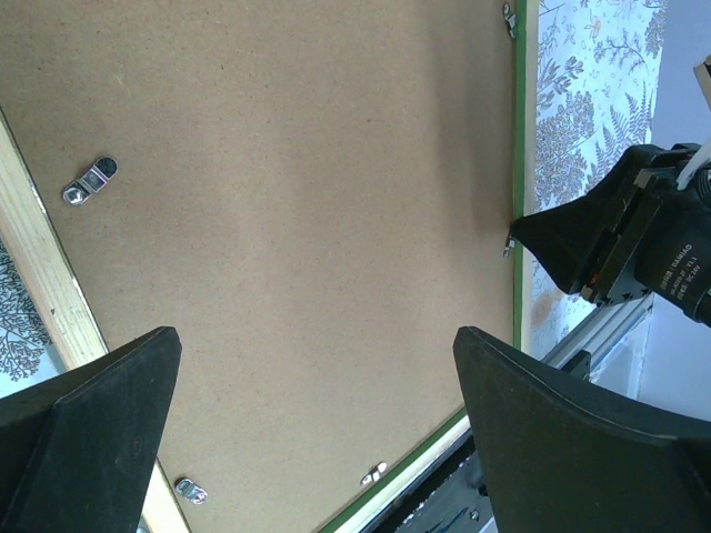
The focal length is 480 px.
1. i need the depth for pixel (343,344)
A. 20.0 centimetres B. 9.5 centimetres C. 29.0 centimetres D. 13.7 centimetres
C. 29.0 centimetres
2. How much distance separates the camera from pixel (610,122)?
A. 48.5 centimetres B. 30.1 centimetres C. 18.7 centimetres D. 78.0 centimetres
A. 48.5 centimetres
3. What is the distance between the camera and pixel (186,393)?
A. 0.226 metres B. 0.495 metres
A. 0.226 metres
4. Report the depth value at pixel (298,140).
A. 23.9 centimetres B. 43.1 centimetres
A. 23.9 centimetres
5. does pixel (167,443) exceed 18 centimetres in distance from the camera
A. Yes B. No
A. Yes
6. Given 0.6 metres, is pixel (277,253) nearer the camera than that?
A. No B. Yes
B. Yes
